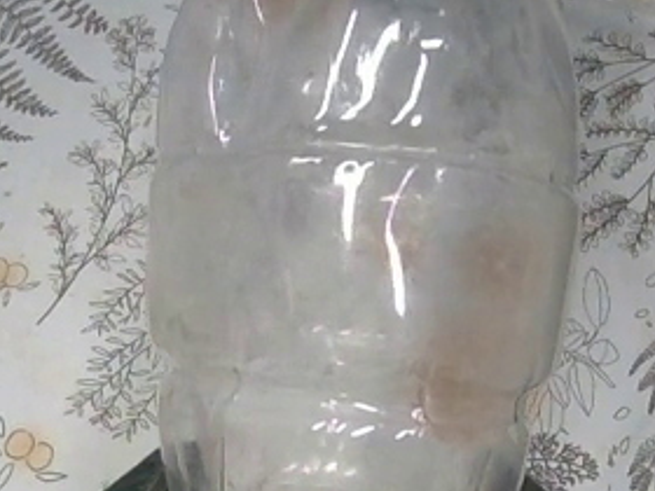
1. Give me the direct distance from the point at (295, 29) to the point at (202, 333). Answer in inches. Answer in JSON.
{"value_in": 1.3}
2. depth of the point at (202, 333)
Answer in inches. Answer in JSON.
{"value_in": 3.8}
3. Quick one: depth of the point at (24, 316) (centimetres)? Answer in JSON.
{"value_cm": 30.4}
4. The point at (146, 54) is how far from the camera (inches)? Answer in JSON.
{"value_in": 13.5}
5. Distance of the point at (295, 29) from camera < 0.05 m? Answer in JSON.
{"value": false}
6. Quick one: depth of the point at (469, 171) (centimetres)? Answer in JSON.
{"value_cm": 9.4}
